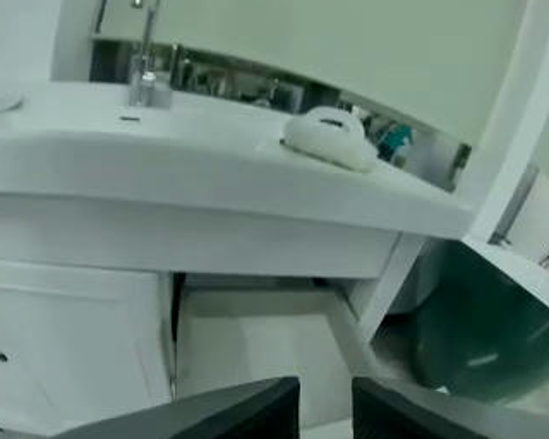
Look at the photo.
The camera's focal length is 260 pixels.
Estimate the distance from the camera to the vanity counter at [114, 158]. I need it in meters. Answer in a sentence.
The camera is 0.180 m from the vanity counter at [114, 158].

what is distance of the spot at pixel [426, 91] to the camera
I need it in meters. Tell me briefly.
About 0.858 m.

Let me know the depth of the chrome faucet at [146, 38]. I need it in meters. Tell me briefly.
0.472 m.

